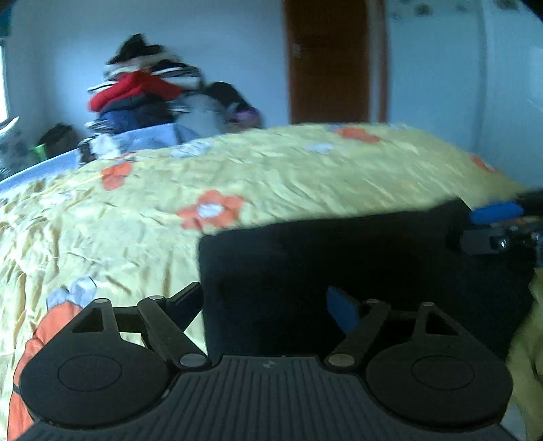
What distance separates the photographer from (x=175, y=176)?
40.7cm

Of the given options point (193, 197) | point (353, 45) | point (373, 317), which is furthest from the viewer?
point (353, 45)

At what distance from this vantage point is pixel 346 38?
6.003 feet

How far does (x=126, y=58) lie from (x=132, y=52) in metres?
0.06

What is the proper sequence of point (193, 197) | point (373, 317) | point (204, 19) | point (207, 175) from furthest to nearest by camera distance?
point (204, 19) > point (207, 175) > point (193, 197) > point (373, 317)

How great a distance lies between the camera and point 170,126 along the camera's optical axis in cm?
84.2

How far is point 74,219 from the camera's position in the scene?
31.5cm

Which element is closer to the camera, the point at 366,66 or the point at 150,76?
the point at 150,76

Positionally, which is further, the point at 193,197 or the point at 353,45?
the point at 353,45

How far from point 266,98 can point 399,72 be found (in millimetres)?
1367

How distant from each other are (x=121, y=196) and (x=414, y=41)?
139.1 cm

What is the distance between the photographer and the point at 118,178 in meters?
0.43

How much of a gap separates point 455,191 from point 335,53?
7.492 ft

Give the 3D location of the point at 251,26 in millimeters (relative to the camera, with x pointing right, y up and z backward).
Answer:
(-157, 1806, -1752)

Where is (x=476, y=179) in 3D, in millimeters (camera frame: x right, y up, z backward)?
(369, 84, -330)

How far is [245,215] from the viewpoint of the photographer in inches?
11.44

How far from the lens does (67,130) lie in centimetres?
180.7

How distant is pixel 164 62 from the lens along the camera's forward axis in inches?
61.44

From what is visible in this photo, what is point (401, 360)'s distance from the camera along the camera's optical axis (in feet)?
0.18

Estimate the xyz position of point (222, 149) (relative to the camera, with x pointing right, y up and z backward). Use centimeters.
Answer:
(-9.7, 16.3, -51.0)

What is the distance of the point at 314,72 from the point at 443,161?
6.842 ft

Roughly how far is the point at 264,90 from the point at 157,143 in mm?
1674
